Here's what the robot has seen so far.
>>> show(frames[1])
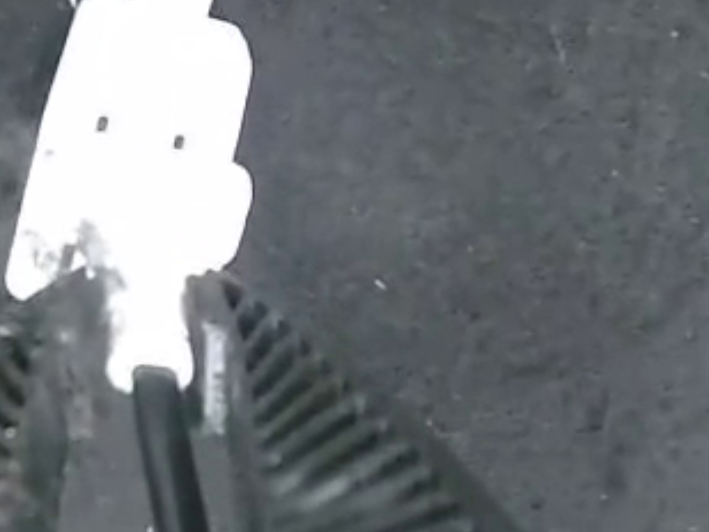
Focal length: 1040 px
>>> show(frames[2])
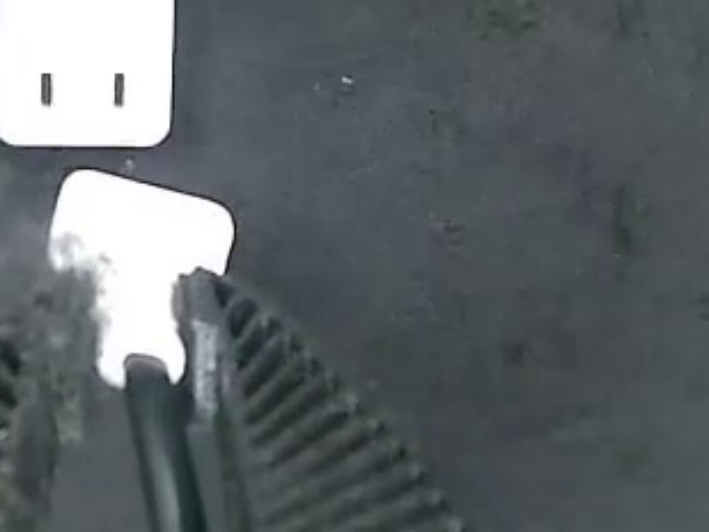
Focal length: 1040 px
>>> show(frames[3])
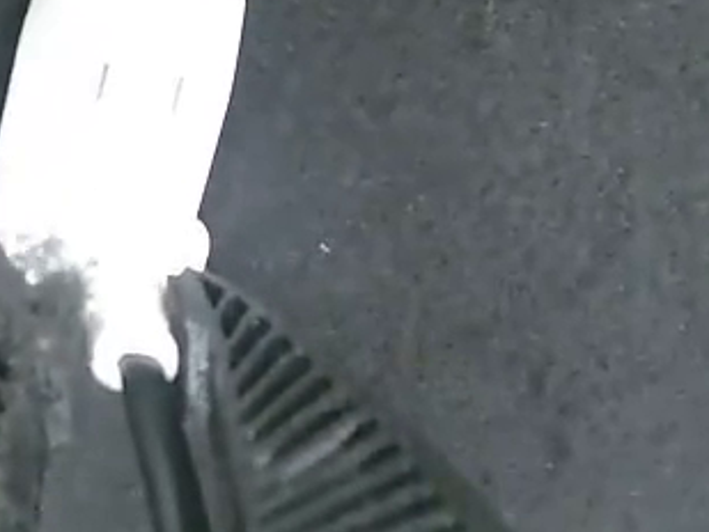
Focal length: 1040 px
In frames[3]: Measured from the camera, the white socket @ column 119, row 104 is fourteen centimetres away.
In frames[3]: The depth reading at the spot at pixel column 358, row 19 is seventeen centimetres.
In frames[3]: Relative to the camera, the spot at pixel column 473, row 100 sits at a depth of eighteen centimetres.
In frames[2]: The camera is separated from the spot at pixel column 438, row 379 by twenty-two centimetres.
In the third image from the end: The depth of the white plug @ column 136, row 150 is fourteen centimetres.
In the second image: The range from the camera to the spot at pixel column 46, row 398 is eleven centimetres.
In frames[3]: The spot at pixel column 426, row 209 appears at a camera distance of nineteen centimetres.
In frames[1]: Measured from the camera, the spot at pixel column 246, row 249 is eighteen centimetres away.
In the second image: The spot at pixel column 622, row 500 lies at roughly twenty-four centimetres from the camera.
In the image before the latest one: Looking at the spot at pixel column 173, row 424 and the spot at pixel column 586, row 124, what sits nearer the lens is the spot at pixel column 173, row 424.
